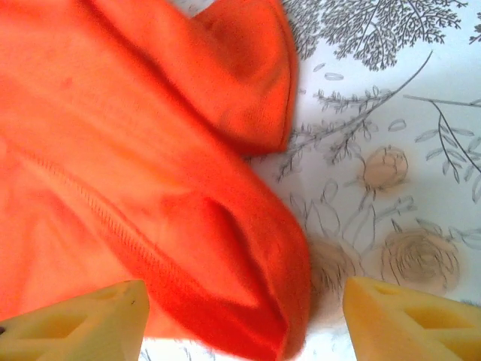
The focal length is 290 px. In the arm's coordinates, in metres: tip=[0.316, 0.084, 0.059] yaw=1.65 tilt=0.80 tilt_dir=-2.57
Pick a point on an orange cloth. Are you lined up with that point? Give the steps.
Orange cloth: pixel (136, 104)
Spot straight below the gripper: (280, 282)
Error right in the picture ~ -0.047 m
Error up in the picture ~ 0.074 m
Picture right, in the arm's axes = (cos(yaw), sin(yaw)) = (cos(1.65), sin(1.65)) = (-0.079, 0.997)
Picture up, in the arm's axes = (-sin(yaw), cos(yaw)) = (-0.997, -0.079)
Move = error right * picture right + error up * picture up = -0.047 * (-0.079, 0.997) + 0.074 * (-0.997, -0.079) = (-0.070, -0.053) m
Goal = tip + move = (0.316, 0.084) + (-0.070, -0.053) = (0.246, 0.031) m
Distance to move = sqrt((-0.070)**2 + (-0.053)**2) = 0.088 m
Lined up (within 0.02 m)? 0.088 >= 0.02, so no
